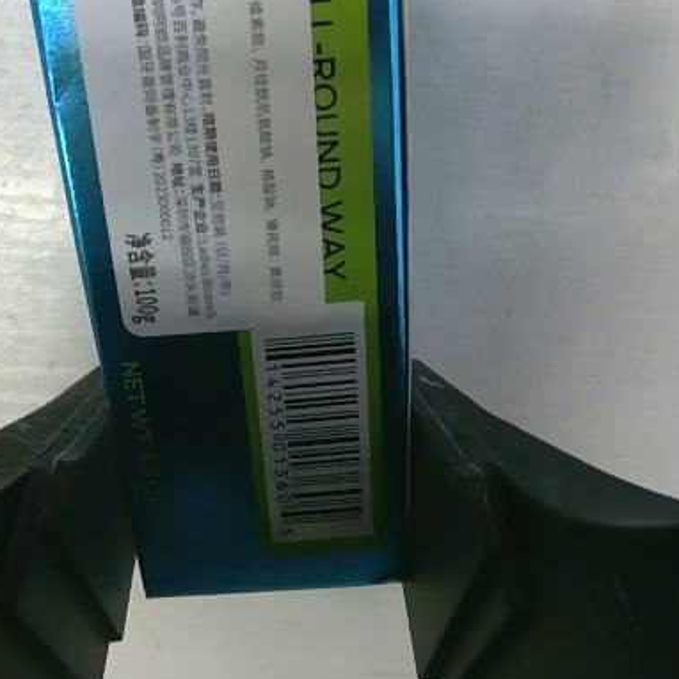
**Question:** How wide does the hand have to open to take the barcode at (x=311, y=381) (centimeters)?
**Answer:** 1.6 cm

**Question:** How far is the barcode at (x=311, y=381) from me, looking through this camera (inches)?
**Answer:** 4.2 in

